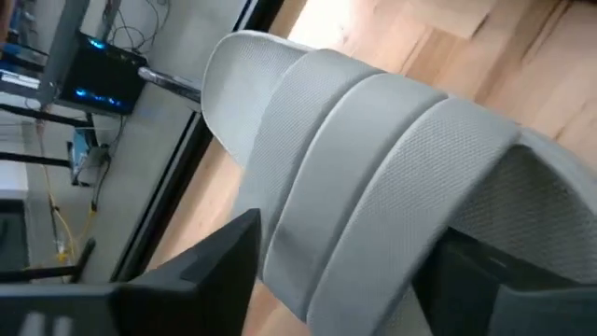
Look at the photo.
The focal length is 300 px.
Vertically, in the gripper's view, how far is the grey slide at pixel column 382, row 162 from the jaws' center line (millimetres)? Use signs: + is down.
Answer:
-26
